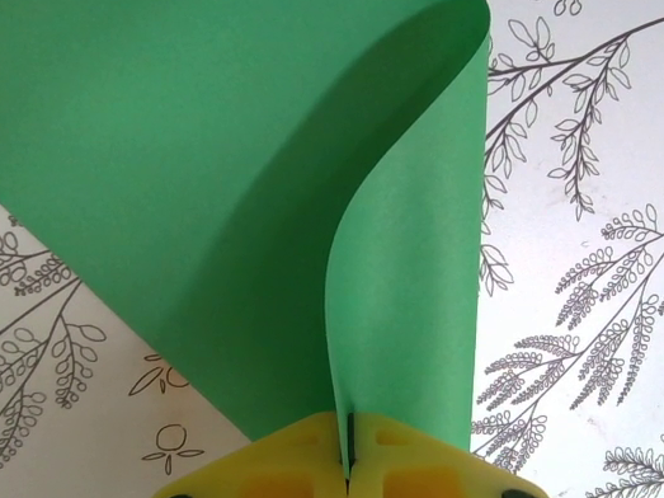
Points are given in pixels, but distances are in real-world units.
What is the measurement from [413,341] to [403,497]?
1.24 inches

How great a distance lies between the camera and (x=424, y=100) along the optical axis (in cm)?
10.2

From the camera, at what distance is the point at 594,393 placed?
0.397 feet

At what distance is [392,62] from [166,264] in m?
0.061

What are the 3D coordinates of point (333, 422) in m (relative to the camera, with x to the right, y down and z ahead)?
(0.000, 0.030, 0.084)

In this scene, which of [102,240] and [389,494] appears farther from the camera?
[102,240]

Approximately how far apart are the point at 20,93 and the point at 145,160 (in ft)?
0.076

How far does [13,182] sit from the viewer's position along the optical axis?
0.088 meters

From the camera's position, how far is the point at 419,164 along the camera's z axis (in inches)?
3.71

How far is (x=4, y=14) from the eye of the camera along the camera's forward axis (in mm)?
86

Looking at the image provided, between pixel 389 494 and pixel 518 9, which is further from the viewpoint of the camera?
pixel 518 9

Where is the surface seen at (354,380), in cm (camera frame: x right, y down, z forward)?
(0.4, 2.5, 9.3)

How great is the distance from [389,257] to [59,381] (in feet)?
0.218

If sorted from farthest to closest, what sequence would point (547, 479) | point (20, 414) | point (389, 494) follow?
point (547, 479), point (20, 414), point (389, 494)

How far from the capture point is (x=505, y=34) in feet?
0.358

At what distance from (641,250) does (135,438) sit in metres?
0.124

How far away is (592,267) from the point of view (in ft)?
0.388

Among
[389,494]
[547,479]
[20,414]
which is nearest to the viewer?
[389,494]

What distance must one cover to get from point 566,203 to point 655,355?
1.89 inches

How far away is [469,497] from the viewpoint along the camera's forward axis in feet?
0.204

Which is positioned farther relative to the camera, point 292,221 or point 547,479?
point 547,479

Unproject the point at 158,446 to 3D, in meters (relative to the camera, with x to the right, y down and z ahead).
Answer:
(-0.035, 0.039, 0.098)

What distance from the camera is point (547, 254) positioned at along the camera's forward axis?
4.54 inches
